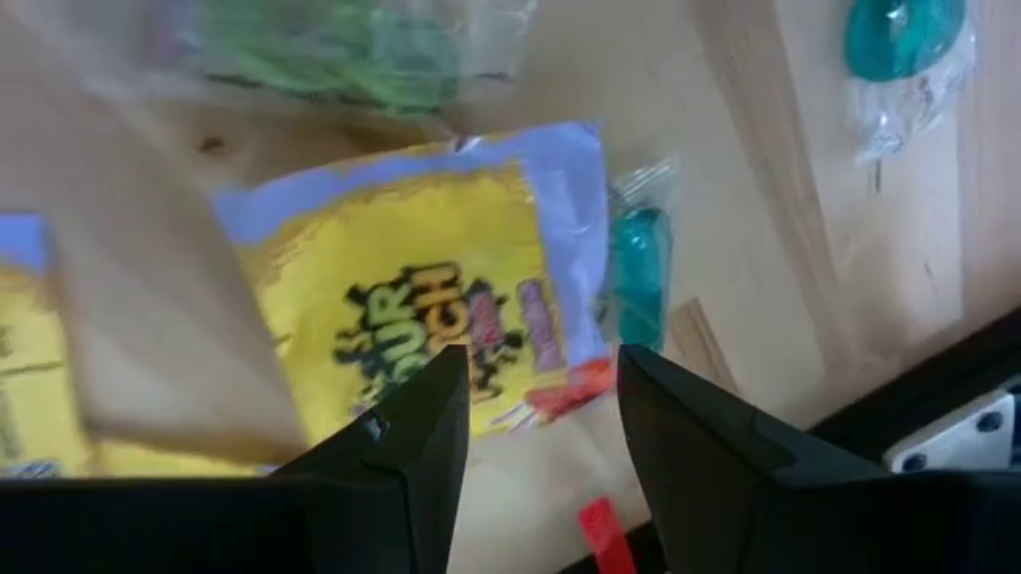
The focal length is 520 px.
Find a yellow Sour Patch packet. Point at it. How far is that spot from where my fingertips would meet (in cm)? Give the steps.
Where the fingertips would meet: at (558, 373), depth ~ 10.9 cm
Yellow Sour Patch packet: at (394, 265), depth ~ 11.1 cm
Forward = object depth - fingertip depth = 11.1 - 10.9 = 0.2 cm
Right of the fingertips ~ -3.5 cm
Down from the fingertips ~ -2.3 cm
Straight-line distance = sqrt(forward**2 + right**2 + down**2) = sqrt(0.2**2 + (-3.5)**2 + (-2.3)**2) = 4.2 cm
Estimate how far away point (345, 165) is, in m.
0.103
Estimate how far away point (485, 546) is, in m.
0.198
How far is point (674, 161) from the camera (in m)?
0.133
